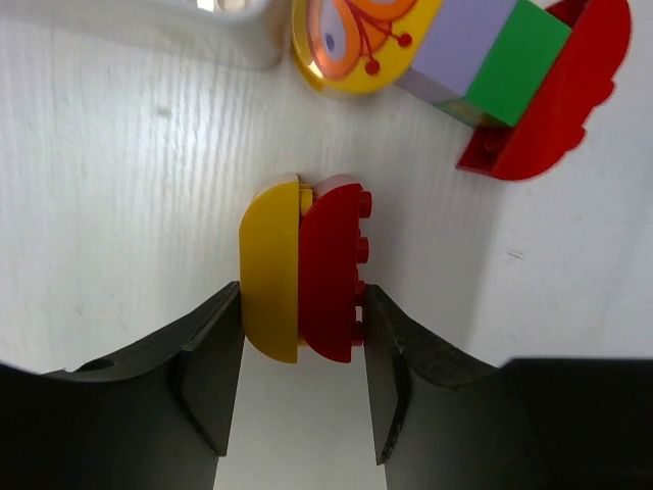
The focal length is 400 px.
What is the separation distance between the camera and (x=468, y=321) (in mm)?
176

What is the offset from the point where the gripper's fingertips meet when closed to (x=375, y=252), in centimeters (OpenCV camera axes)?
(2.9, -1.5, 1.7)

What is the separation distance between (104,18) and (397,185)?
0.12m

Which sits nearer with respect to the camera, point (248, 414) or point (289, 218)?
point (289, 218)

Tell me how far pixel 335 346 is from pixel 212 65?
10.9 cm

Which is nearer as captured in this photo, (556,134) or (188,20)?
(188,20)

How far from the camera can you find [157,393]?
6.8cm

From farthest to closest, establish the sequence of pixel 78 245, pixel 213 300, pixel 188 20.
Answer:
pixel 78 245 > pixel 213 300 > pixel 188 20

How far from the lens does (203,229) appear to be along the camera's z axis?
16.0 cm

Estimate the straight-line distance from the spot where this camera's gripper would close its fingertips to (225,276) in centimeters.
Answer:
3.8

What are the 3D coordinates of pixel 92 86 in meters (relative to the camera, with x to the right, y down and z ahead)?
(-0.082, -0.059, 0.144)

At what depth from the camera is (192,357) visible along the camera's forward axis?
3.34 inches

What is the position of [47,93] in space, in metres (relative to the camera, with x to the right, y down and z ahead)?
(-0.099, -0.057, 0.144)

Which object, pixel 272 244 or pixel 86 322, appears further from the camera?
pixel 86 322

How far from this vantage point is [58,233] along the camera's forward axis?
0.16 meters

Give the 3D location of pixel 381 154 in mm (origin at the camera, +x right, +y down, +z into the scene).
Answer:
(24, -36, 155)

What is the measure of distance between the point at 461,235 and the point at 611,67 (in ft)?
0.24

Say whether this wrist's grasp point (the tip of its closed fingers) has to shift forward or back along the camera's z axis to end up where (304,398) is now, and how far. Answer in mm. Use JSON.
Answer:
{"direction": "forward", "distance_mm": 35}

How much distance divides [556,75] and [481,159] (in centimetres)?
3.3

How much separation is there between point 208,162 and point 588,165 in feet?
0.49

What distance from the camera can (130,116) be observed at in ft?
0.48

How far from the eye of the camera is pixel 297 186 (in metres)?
0.13

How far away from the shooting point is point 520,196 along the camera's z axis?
162 millimetres

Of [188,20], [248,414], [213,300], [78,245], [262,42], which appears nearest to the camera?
[188,20]

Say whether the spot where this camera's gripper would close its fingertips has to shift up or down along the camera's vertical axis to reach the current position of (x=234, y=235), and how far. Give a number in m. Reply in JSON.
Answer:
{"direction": "up", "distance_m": 0.022}

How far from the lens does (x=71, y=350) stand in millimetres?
173

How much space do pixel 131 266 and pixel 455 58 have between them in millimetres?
141
